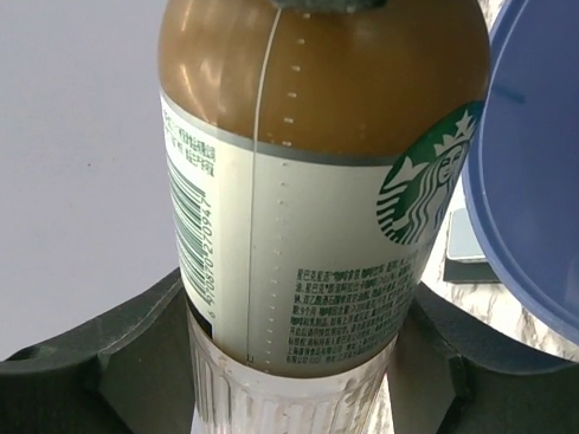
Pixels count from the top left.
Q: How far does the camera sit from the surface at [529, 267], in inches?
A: 8.6 in or so.
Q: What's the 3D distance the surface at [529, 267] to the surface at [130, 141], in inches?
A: 21.5 in or so.
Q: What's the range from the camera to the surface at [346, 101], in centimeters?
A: About 6.2 cm.
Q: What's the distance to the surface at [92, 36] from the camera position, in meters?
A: Roughly 0.605 m from the viewpoint.
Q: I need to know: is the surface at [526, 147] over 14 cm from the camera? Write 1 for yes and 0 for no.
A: 1
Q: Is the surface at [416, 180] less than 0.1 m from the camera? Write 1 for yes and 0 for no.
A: 1
